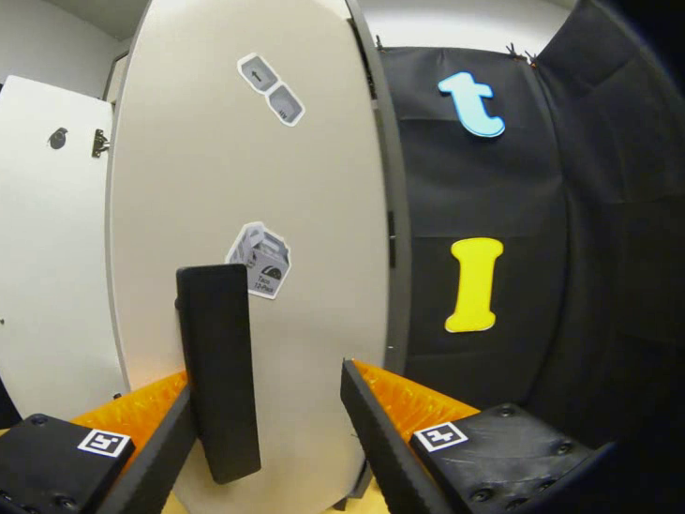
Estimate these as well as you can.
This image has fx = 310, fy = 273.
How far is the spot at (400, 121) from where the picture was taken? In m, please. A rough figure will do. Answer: 0.80 m
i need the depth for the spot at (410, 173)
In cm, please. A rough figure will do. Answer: 81 cm
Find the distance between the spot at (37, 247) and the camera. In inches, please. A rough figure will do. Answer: 11 in
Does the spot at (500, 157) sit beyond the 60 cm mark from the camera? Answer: yep
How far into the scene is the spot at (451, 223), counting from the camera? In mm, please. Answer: 802 mm
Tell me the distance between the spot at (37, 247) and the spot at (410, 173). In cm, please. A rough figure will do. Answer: 89 cm
